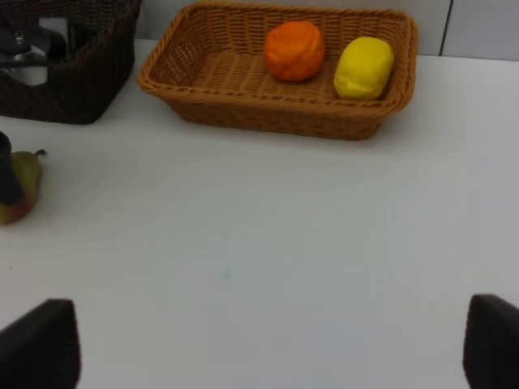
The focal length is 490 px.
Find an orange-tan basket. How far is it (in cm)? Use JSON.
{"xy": [268, 121], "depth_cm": 54.4}
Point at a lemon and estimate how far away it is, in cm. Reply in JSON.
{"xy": [364, 66], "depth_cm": 52.5}
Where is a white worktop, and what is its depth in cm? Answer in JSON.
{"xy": [324, 244], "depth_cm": 45.6}
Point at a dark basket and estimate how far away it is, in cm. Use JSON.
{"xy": [77, 90], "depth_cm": 54.6}
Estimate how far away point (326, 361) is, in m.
0.382
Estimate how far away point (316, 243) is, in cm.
45.8
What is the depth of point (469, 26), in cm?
60.6
